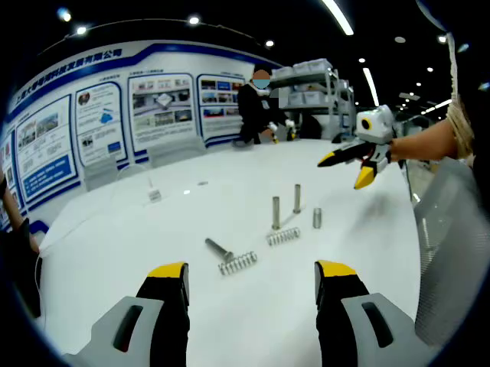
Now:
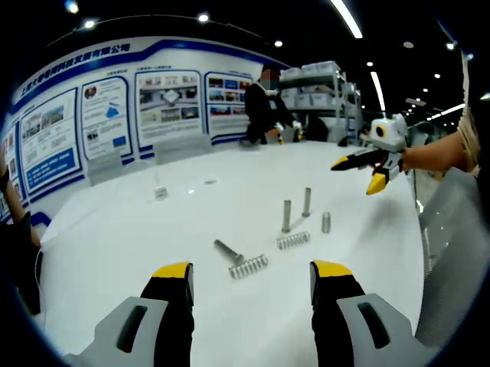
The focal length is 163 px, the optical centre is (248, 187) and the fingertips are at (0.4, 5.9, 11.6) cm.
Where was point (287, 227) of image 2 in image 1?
[277, 224]
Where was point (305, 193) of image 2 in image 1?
[295, 190]
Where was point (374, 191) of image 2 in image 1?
[363, 185]
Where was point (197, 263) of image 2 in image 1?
[191, 262]
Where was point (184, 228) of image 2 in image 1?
[177, 229]
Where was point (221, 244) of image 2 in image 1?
[212, 242]
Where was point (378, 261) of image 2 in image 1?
[371, 255]
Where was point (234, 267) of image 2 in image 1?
[224, 265]
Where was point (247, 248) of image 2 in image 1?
[237, 245]
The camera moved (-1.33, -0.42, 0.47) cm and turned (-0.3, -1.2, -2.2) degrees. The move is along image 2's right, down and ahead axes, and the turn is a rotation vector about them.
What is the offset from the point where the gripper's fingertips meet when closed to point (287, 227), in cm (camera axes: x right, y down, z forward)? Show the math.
Match in image 1: (277, 224)
Lens distortion: small
Without the rotation = (277, 224) rotated by (0.3, 1.2, 2.2) degrees = (279, 224)
Shift in x = 279 - 287 = -8 px, too small to triangulate
Estimated depth ≈ 26.3 cm
Right of the camera ≈ 6.5 cm
Down from the camera ≈ 6.7 cm
Offset = (right, down, depth) - fingertips = (6.5, 6.7, 26.3) - (0.4, 5.9, 11.6) = (6.1, 0.8, 14.7) cm
Is that point where the fingertips would close? no
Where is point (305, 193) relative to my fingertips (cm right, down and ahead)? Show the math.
Match in image 1: (295, 190)
Lens distortion: small
Without the rotation = (295, 190) rotated by (0.3, 1.2, 2.2) degrees = (299, 191)
Shift in x = 299 - 305 = -6 px, too small to triangulate
Estimated depth ≈ 29.1 cm
Right of the camera ≈ 10.7 cm
Down from the camera ≈ 1.2 cm
Offset = (right, down, depth) - fingertips = (10.7, 1.2, 29.1) - (0.4, 5.9, 11.6) = (10.3, -4.7, 17.5) cm
Is that point where the fingertips would close? no
